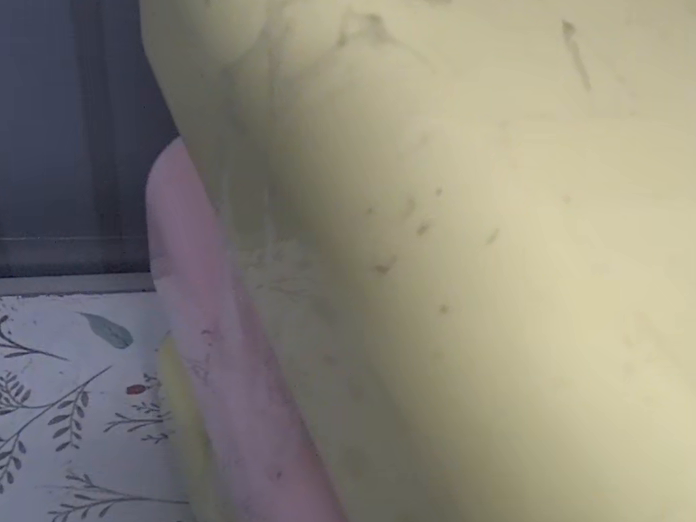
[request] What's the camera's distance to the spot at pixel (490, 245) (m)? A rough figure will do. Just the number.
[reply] 0.08
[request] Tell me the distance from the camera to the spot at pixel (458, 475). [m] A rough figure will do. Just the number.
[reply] 0.08
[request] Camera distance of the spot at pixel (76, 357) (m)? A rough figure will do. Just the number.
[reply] 0.34
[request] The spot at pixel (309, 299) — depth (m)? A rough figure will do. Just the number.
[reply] 0.11
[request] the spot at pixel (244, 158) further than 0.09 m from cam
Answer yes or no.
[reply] Yes
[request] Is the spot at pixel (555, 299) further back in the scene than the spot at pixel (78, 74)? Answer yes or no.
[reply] No
